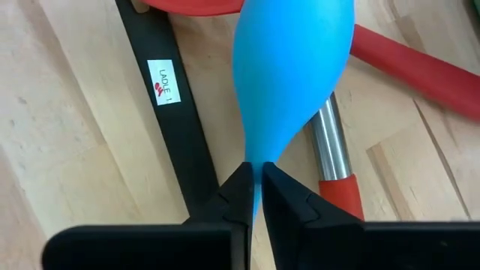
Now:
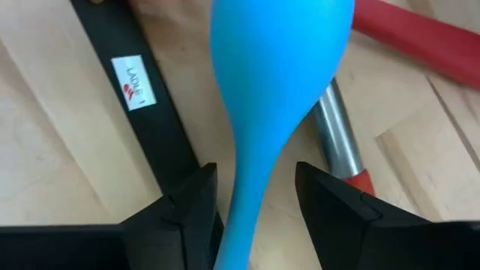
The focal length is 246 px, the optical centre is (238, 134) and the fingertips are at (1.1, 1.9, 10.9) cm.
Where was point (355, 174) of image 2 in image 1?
[344, 177]
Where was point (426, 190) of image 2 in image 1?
[406, 198]
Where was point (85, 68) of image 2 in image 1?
[123, 65]
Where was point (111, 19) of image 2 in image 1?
[150, 26]
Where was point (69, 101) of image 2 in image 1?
[106, 92]
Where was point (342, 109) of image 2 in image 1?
[338, 122]
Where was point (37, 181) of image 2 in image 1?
[73, 158]
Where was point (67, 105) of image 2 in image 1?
[104, 95]
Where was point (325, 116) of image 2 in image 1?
[323, 126]
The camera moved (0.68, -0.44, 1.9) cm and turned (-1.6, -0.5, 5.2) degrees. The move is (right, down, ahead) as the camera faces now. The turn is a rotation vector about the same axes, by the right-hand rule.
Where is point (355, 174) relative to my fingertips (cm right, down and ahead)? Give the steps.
In image 1: (344, 177)
Lens distortion: small
Without the rotation = (344, 177) rotated by (1.6, 0.5, -5.2) degrees = (349, 160)
Shift in y = 160 - 174 = -14 px
Pixels from centre = 160 - 134 = 26 px
Depth = (focal length * move down - pixels from centre * move ahead) / shift = (246 * (-0.44) - 26 * 1.9) / (-14) = (-108.24 - 49.4) / (-14) = -157.64 / (-14) = 11.3 cm
Right of the camera = (x - centre x) * depth / focal length = (355 - 238) * 11.3 / 246 = 5.4 cm
Down from the camera = (y - centre y) * depth / focal length = (174 - 134) * 11.3 / 246 = 1.8 cm
From the fingertips = (right, down, depth) - fingertips = (5.4, 1.8, 11.3) - (1.1, 1.9, 10.9) = (4.3, -0.1, 0.4) cm
Between the fingers? maybe
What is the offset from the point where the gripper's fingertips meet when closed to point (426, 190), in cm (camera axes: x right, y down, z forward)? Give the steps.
In image 1: (406, 198)
Lens distortion: small
Without the rotation = (406, 198) rotated by (1.6, 0.5, -5.2) degrees = (413, 176)
Shift in y = 176 - 190 = -14 px
Pixels from centre = 176 - 134 = 42 px
Depth = (focal length * move down - pixels from centre * move ahead) / shift = (246 * (-0.44) - 42 * 1.9) / (-14) = (-108.24 - 79.8) / (-14) = -188.04 / (-14) = 13.4 cm
Right of the camera ~ 10.4 cm
Down from the camera ~ 3.1 cm
From the fingertips = (right, down, depth) - fingertips = (10.4, 3.1, 13.4) - (1.1, 1.9, 10.9) = (9.3, 1.2, 2.5) cm
Between the fingers? no
